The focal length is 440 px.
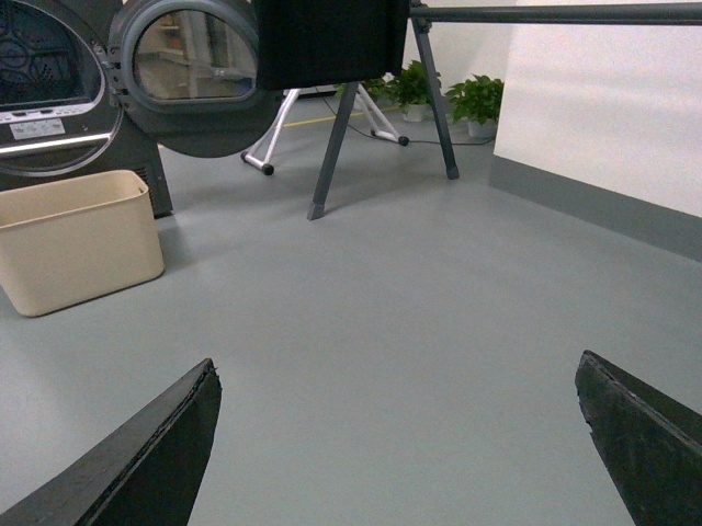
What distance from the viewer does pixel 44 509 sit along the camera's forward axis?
0.198 ft

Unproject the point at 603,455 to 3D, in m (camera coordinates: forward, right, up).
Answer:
(0.090, 0.052, -0.039)

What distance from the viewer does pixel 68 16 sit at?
1079mm

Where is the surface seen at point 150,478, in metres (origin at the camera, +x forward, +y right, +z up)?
(0.072, -0.033, -0.035)

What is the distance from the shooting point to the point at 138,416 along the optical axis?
3.13 inches

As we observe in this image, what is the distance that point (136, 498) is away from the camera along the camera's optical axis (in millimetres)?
68

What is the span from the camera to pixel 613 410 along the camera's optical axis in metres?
0.086

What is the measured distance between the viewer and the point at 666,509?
75mm

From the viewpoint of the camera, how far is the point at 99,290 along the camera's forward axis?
1.062 m

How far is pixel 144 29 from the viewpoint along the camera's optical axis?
1.139 metres

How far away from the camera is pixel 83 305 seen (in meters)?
1.026

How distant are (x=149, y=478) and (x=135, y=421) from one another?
11 millimetres

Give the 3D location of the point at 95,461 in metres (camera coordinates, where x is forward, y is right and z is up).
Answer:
(0.069, -0.041, -0.031)
